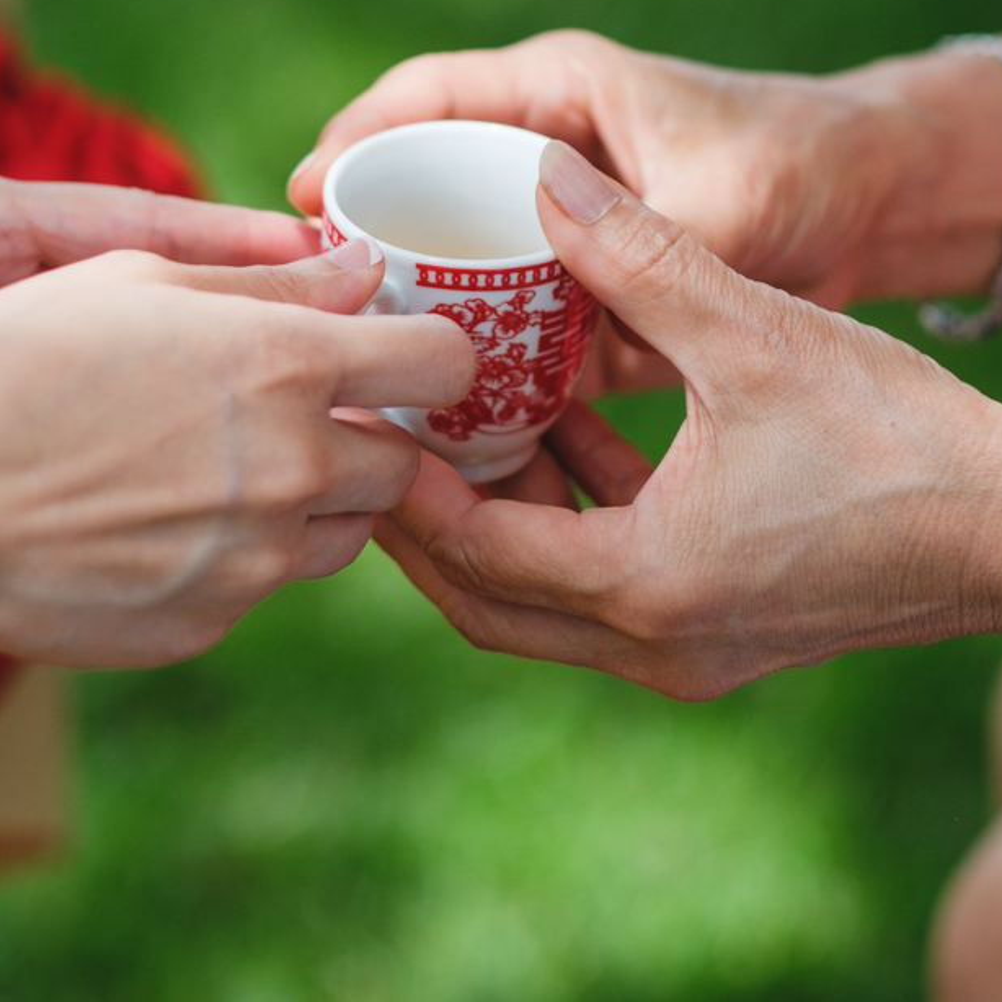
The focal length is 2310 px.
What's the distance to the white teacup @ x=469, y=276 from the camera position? 16.2 inches from the camera.
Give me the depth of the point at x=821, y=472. It's about 15.9 inches away.
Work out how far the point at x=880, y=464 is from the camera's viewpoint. Its depth is about 15.8 inches.
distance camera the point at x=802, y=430 Close to 15.9 inches.
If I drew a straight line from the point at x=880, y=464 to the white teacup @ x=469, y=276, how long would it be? That's roughly 3.1 inches.
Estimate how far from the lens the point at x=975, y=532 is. Close to 15.9 inches.
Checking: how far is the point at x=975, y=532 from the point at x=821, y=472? 1.1 inches
